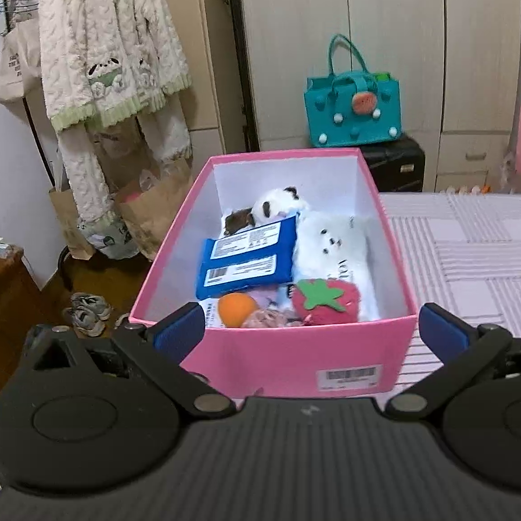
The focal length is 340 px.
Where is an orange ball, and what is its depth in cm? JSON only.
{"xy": [235, 306], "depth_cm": 32.6}
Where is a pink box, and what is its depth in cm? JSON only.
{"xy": [270, 362], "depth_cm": 23.0}
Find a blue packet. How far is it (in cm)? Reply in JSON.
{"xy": [254, 257], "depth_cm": 35.8}
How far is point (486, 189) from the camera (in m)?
1.204
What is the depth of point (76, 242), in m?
1.238
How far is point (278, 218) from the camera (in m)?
0.402
